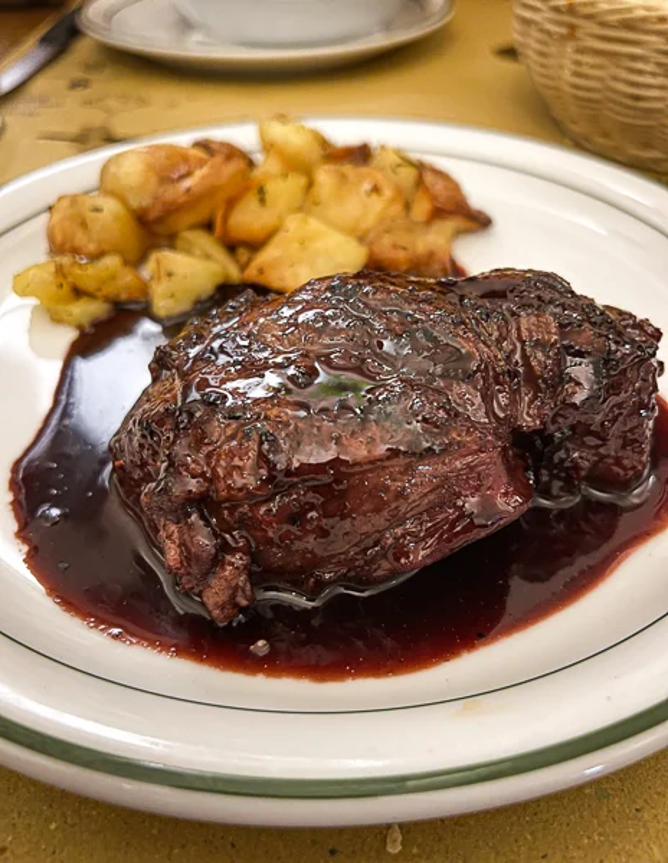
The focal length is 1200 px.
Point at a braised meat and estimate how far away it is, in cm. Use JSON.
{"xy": [379, 426], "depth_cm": 28.0}
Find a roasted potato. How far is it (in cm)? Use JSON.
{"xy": [174, 183], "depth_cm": 40.2}
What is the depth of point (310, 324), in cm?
30.2
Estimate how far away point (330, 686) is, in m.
0.277
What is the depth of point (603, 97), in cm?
43.4
